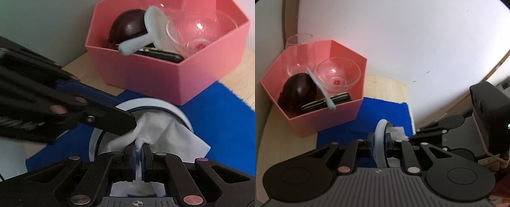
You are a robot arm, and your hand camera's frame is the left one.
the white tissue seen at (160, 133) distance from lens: 13.3 cm.
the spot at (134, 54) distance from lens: 23.6 cm.
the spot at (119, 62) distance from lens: 26.6 cm.
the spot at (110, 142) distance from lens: 13.2 cm.
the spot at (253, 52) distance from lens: 28.6 cm.
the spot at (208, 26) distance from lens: 32.0 cm.
